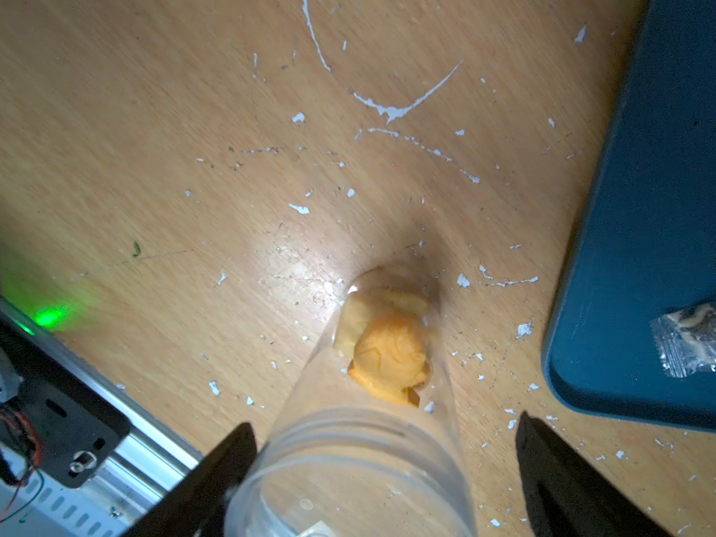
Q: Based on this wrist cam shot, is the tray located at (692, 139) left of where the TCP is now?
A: No
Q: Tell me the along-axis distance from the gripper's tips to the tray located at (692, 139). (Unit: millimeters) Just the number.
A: 105
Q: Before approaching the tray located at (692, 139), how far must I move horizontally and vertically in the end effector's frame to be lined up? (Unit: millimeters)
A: right 159 / up 73
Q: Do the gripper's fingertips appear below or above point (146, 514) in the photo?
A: Above
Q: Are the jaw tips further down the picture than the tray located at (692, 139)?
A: Yes
